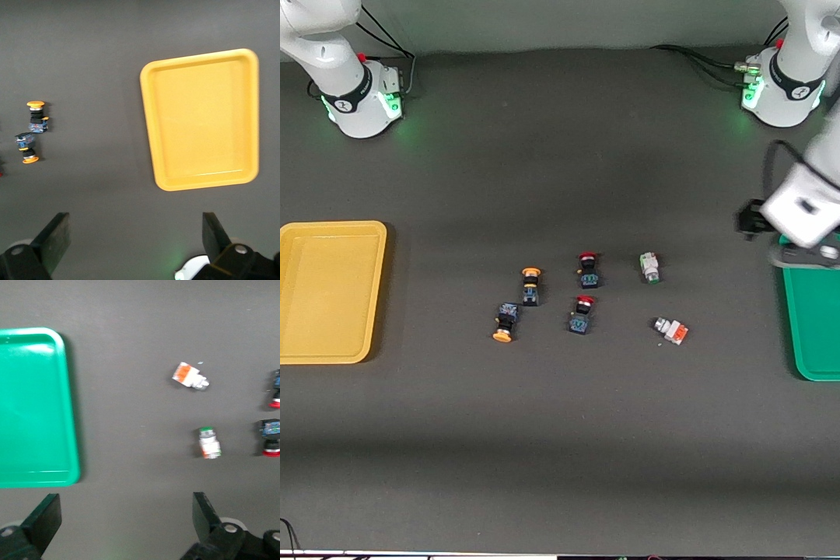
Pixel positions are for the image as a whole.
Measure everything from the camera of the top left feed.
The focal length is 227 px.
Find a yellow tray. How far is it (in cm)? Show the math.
Location: (201, 122)
Endpoints: (197, 55), (215, 186)
Size in pixels = sqrt((215 - 197)**2 + (186 - 55)**2) = 132 px
Actual size ~ 33.5 cm
Depth = focal length * actual size / size in pixels = 227 * 33.5 / 132 = 57.6 cm
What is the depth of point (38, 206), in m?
0.69
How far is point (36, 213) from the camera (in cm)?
69.3
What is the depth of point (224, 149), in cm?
59.7
